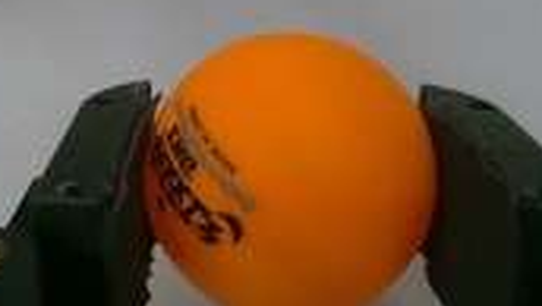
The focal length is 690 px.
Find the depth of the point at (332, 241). I'd estimate 69 mm.
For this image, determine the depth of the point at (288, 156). Approximately 67 mm.
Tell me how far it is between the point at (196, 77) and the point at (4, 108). Best guess: 91 mm.
